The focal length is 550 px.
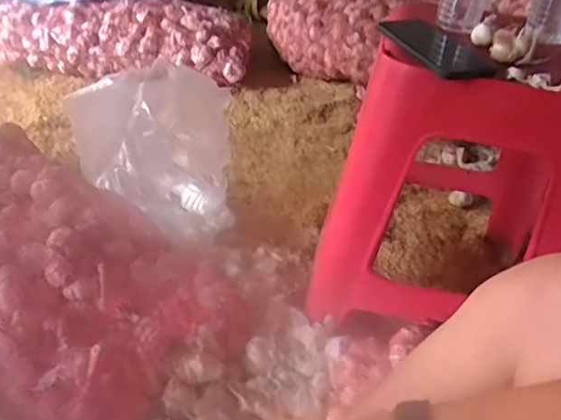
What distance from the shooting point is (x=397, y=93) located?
0.705 meters

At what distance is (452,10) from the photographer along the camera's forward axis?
0.822m

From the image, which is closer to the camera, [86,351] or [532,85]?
[532,85]

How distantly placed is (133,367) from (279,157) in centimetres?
76.6

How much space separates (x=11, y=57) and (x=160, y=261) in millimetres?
1109

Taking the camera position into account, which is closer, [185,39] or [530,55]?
[530,55]

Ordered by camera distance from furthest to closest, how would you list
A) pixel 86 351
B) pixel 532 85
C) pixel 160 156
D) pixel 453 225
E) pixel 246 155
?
pixel 246 155 → pixel 453 225 → pixel 160 156 → pixel 86 351 → pixel 532 85

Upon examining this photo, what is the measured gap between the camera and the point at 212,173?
104.6cm

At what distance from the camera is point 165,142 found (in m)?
1.037

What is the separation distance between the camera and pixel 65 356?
726 millimetres

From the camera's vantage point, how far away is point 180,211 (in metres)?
1.053

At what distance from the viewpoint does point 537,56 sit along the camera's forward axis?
2.353 ft

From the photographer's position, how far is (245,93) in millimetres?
1685

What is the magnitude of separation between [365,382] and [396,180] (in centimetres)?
27.8

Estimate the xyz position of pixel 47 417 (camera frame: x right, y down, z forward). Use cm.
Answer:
(-29.0, 26.0, 69.0)

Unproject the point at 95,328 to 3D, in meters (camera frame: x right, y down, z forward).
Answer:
(-0.266, 0.171, 0.795)

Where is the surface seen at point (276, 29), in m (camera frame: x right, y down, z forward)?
(-0.014, -0.600, 1.837)

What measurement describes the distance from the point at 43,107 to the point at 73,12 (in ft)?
1.234

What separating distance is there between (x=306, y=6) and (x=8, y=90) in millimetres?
939

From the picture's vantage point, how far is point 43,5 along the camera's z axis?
1712mm

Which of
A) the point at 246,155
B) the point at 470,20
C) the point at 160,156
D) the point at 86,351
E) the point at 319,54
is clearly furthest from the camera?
the point at 319,54

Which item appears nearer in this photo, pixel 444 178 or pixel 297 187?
pixel 444 178

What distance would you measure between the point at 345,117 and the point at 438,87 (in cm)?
95.6
